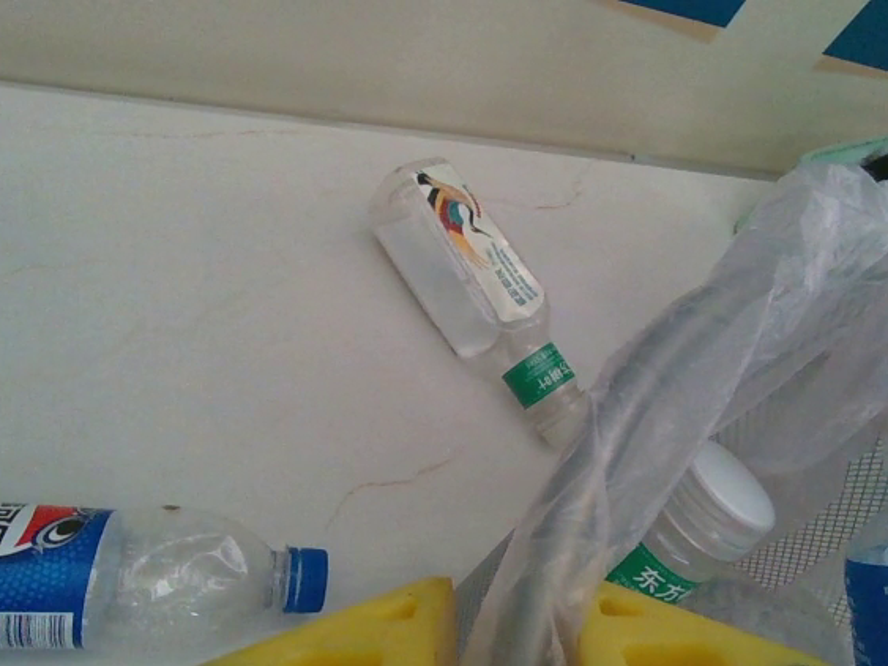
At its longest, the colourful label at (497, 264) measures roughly 4.6 inches.
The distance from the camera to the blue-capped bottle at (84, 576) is 9.6 inches.
